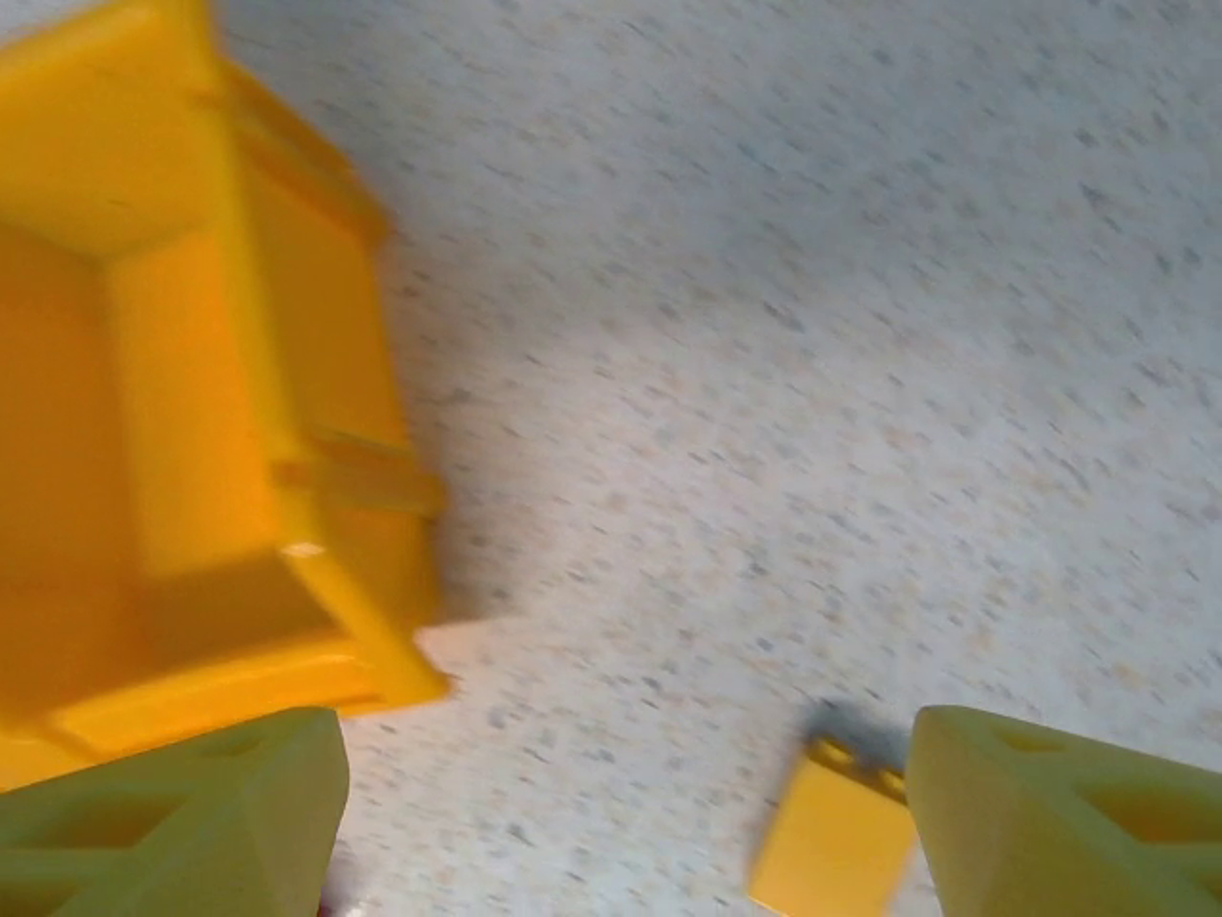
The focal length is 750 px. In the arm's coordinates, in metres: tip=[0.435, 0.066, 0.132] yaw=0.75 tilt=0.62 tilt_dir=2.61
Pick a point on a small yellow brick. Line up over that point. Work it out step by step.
Small yellow brick: pixel (835, 849)
Going straight down, the gripper lands at: (709, 646)
Gap right in the image ≈ 0.031 m
Gap up in the image ≈ -0.048 m
Image right, in the arm's axes = (cos(yaw), sin(yaw)) = (cos(0.75), sin(0.75)) = (0.732, 0.682)
Image up, in the arm's axes = (-sin(yaw), cos(yaw)) = (-0.682, 0.732)
Move = gap right * image right + gap up * image up = 0.031 * (0.732, 0.682) + (-0.048) * (-0.682, 0.732) = (0.055, -0.014) m
Goal = tip + move = (0.435, 0.066) + (0.055, -0.014) = (0.490, 0.052) m
Length of the move = sqrt(0.055^2 + (-0.014)^2) = 0.057 m
Lined up before moving (within 0.02 m)? 0.057 >= 0.02, so no
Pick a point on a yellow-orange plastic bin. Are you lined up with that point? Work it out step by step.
Yellow-orange plastic bin: pixel (174, 440)
Going straight down, the gripper lands at: (709, 646)
Gap right in the image ≈ -0.174 m
Gap up in the image ≈ 0.065 m
Image right, in the arm's axes = (cos(yaw), sin(yaw)) = (cos(0.75), sin(0.75)) = (0.732, 0.682)
Image up, in the arm's axes = (-sin(yaw), cos(yaw)) = (-0.682, 0.732)
Move = gap right * image right + gap up * image up = -0.174 * (0.732, 0.682) + 0.065 * (-0.682, 0.732) = (-0.172, -0.071) m
Goal = tip + move = (0.435, 0.066) + (-0.172, -0.071) = (0.263, -0.005) m
Length of the move = sqrt((-0.172)^2 + (-0.071)^2) = 0.186 m
Lined up (within 0.02 m)? 0.186 >= 0.02, so no
